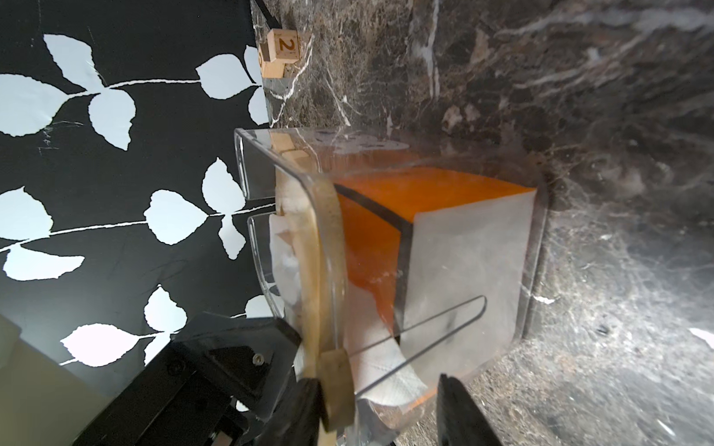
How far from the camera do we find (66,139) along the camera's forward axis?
507mm

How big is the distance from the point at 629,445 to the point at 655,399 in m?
0.027

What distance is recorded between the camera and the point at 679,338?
3.85 inches

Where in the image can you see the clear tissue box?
(522,269)

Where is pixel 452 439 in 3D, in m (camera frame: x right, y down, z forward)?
(0.024, 0.051, 0.073)

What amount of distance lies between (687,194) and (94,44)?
2.351ft

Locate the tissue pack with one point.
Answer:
[417, 197]

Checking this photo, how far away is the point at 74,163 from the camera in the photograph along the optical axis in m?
0.517

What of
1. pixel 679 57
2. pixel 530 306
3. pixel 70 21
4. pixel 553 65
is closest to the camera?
pixel 679 57

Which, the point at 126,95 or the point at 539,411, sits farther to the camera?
the point at 126,95

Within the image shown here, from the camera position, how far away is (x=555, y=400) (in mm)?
146

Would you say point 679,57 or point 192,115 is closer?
point 679,57

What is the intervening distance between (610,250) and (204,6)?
692 millimetres

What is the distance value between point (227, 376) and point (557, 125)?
0.197 m

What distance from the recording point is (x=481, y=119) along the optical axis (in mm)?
154

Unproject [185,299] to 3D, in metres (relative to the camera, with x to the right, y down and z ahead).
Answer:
(-0.349, 0.147, 0.630)

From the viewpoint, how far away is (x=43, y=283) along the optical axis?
529mm

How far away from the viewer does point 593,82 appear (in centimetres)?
10.6

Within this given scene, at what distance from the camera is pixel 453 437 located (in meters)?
0.073
